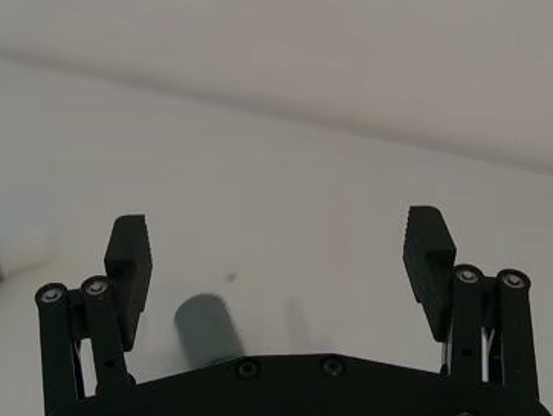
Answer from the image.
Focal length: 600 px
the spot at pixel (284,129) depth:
17.0 inches
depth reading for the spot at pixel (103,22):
18.1 inches
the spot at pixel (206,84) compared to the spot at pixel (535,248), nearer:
the spot at pixel (535,248)
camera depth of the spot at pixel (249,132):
16.8 inches
